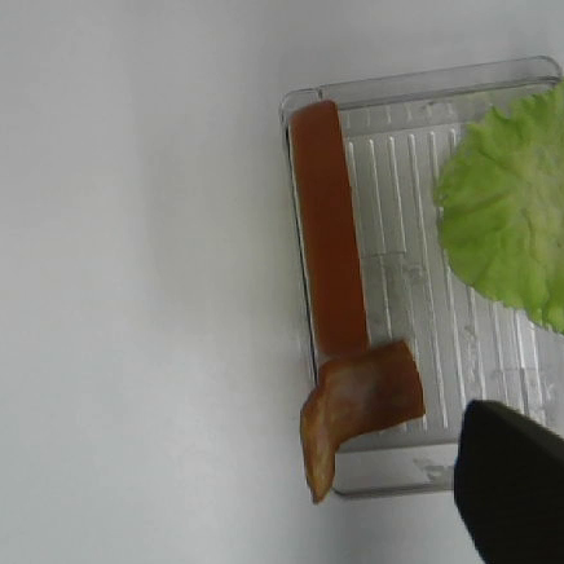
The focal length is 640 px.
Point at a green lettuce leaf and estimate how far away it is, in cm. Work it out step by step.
Location: (529, 184)
Opposite edges: (527, 97), (527, 312)
Size in the image = 312 - 97 = 215 px
Real size ~ 10.9 cm
Distance = focal length * real size / size in the image = 640 * 10.9 / 215 = 32.4 cm
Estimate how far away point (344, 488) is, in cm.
35.7
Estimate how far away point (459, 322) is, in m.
0.353
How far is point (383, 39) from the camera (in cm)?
35.8
